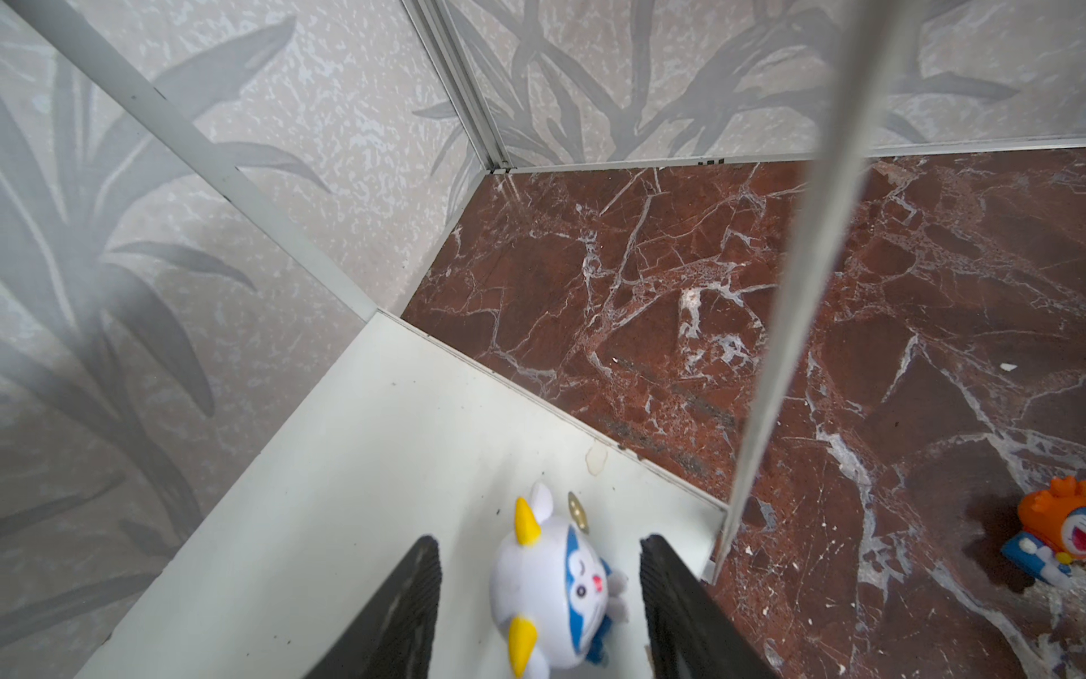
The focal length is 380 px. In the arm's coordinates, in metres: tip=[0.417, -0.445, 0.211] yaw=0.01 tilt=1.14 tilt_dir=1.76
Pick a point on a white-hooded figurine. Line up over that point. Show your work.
White-hooded figurine: pixel (546, 593)
Where the gripper would land: (538, 558)
Offset right in the picture ≈ 0.006 m
Offset up in the picture ≈ -0.008 m
Picture right, in the arm's axes = (cos(yaw), sin(yaw)) = (cos(0.01), sin(0.01)) = (1.000, 0.010)
Picture up, in the arm's axes = (-sin(yaw), cos(yaw)) = (-0.010, 1.000)
Move = offset right × picture right + offset up × picture up = 0.006 × (1.000, 0.010) + (-0.008) × (-0.010, 1.000) = (0.006, -0.008) m
New position = tip + move = (0.417, -0.445) + (0.006, -0.008) = (0.423, -0.453) m
Length of the move = √(0.006² + (-0.008)²) = 0.010 m
Lined up before moving (within 0.02 m)? 0.010 < 0.02, so yes
